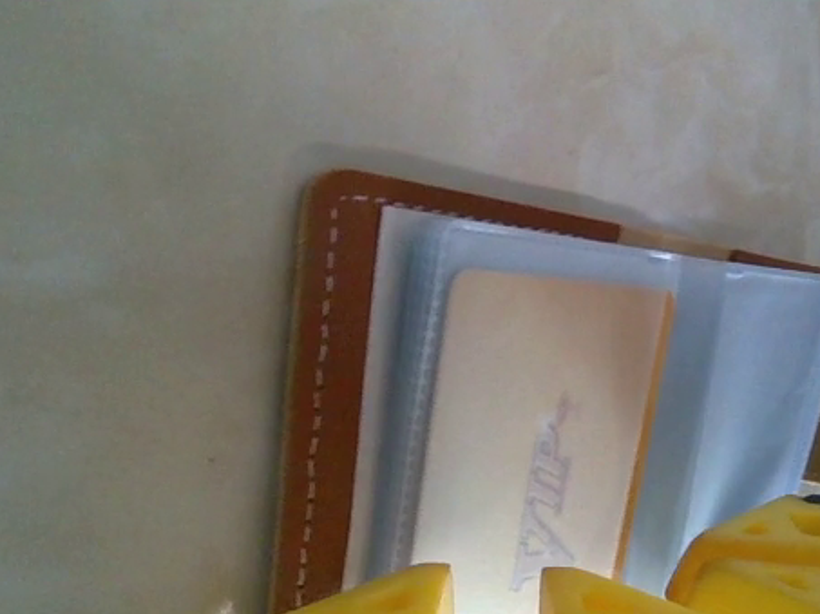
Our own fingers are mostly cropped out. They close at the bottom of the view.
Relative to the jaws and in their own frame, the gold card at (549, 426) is 1 cm right, 1 cm up and 3 cm forward.
